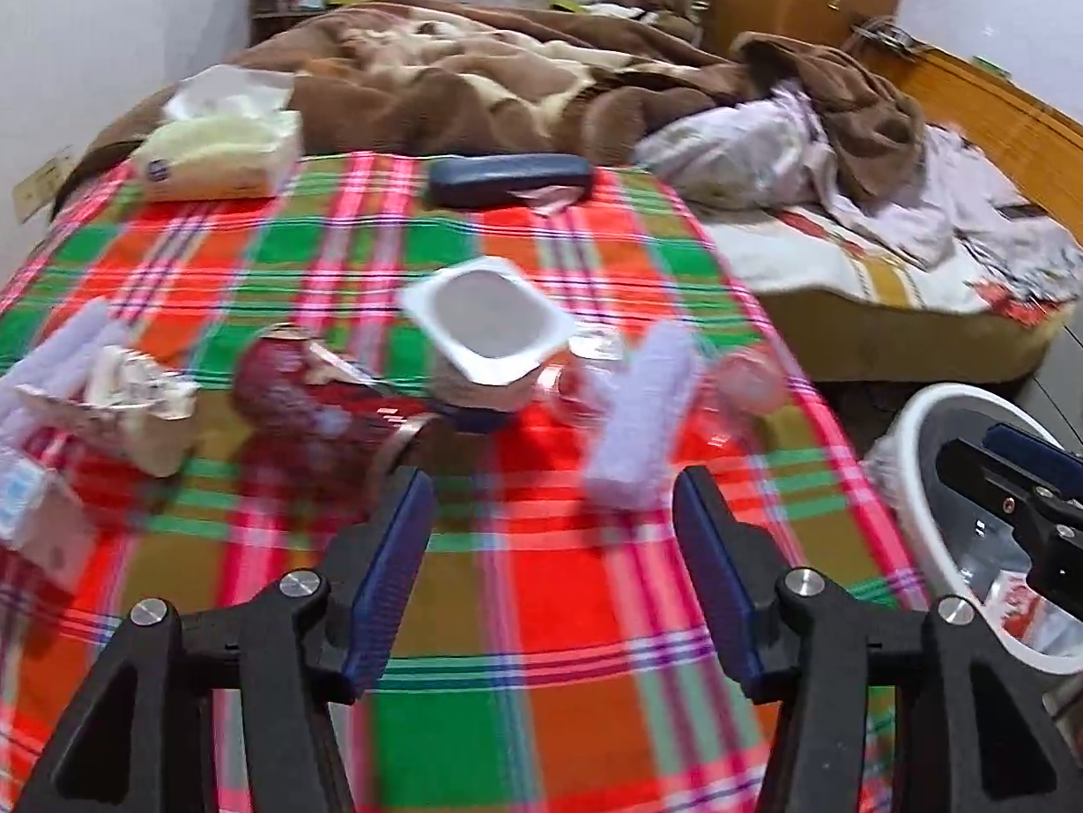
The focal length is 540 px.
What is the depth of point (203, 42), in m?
1.460
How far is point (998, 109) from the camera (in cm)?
116.5
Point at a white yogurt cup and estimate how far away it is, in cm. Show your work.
Location: (486, 320)
Edge pixels: (428, 388), (524, 279)
Size in the image = √((524 − 428)² + (388 − 279)²) = 145 px
Physical size ≈ 6.5 cm
Depth = focal length × physical size ÷ size in the image = 540 × 6.5 ÷ 145 = 24.2 cm
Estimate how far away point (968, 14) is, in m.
1.268
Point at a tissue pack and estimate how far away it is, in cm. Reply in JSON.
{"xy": [225, 151], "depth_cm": 35.2}
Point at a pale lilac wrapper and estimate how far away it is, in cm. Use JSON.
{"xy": [643, 415], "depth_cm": 23.8}
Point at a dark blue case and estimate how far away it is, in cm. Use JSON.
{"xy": [511, 179], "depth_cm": 41.6}
